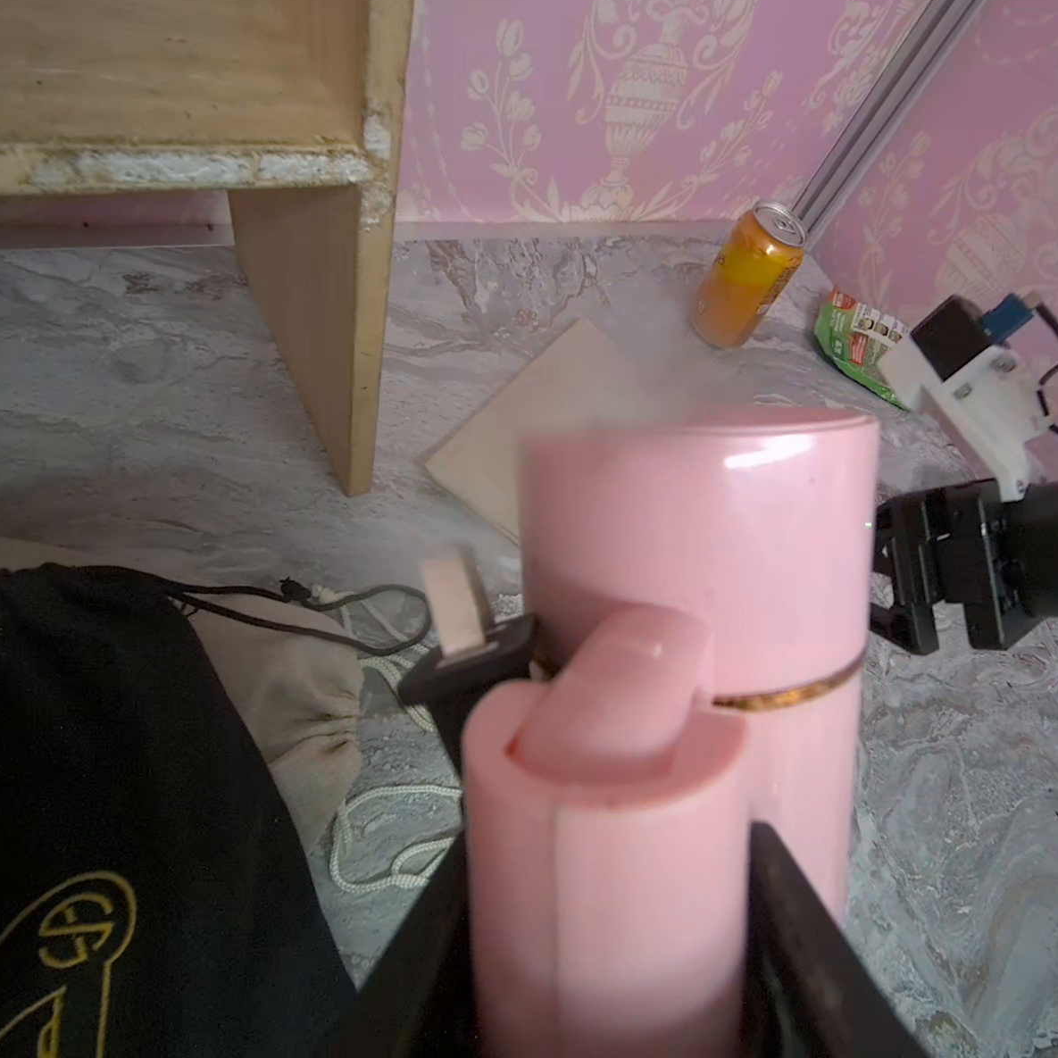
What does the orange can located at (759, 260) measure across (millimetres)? 62 mm
